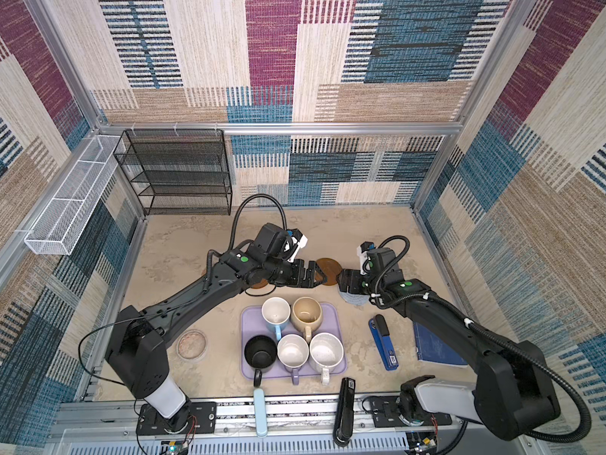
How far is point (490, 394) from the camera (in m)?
0.431
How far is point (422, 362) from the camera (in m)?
0.830
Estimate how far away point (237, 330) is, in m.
0.897
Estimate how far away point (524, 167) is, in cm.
73.5
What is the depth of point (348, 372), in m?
0.816
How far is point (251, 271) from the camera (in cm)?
57.6
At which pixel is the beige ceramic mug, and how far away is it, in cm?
(306, 314), 91.4 cm
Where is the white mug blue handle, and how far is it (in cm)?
(275, 311), 91.1 cm
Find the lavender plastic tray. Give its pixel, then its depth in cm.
(253, 322), 90.3 cm
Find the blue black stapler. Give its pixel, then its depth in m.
(381, 335), 0.837 m
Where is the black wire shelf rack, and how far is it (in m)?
(185, 173), 1.132 m
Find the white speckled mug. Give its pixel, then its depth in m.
(326, 349), 0.844 m
